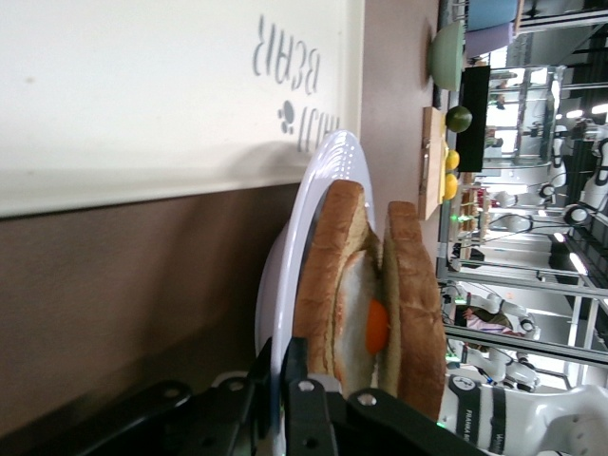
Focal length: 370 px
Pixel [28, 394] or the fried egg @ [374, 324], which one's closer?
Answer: pixel [28, 394]
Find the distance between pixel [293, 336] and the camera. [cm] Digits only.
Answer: 16.5
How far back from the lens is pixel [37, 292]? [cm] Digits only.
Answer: 9.9
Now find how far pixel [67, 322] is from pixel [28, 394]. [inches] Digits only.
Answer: 0.8
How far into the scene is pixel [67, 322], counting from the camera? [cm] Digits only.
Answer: 10.7
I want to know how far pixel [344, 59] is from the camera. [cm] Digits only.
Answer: 29.3
